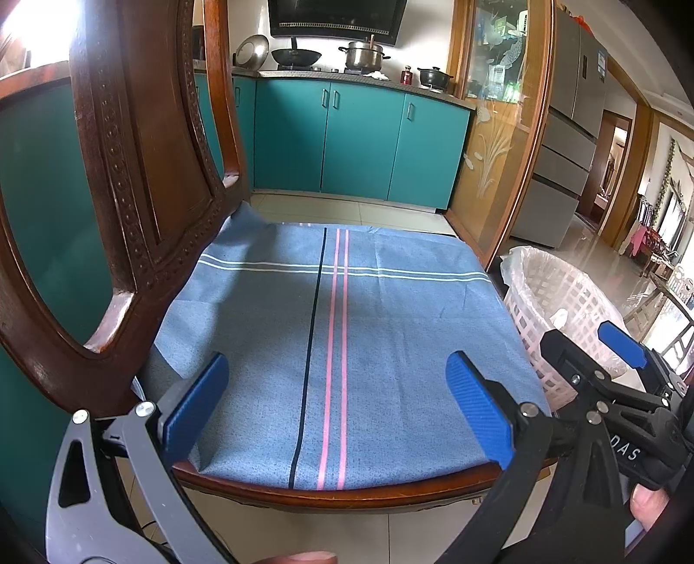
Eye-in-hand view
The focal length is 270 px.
From the camera's point of view, is the spot at pixel (361, 219) or the spot at pixel (368, 250) farther away?
Answer:
the spot at pixel (361, 219)
